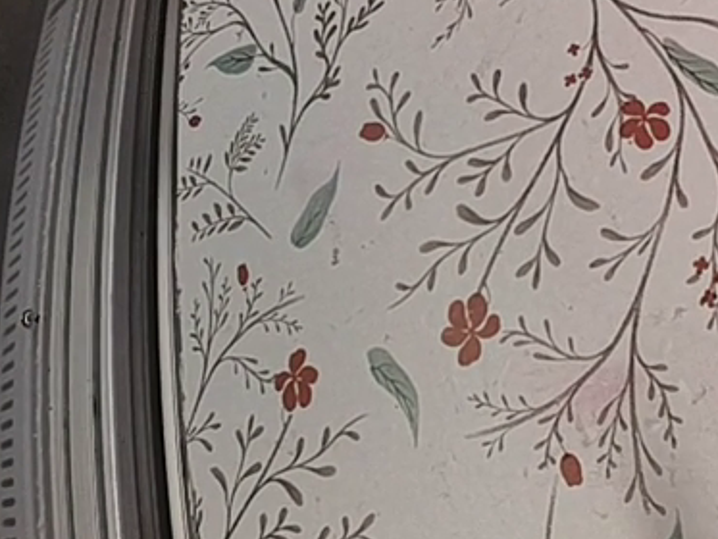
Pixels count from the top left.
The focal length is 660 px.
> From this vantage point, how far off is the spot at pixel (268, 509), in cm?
20.3
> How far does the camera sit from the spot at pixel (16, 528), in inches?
11.6
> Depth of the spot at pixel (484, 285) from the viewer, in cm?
17.8
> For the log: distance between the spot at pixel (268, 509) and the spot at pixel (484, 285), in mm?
101
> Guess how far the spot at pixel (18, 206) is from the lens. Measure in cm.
38.0
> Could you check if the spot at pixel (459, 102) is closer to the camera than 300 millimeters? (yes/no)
yes
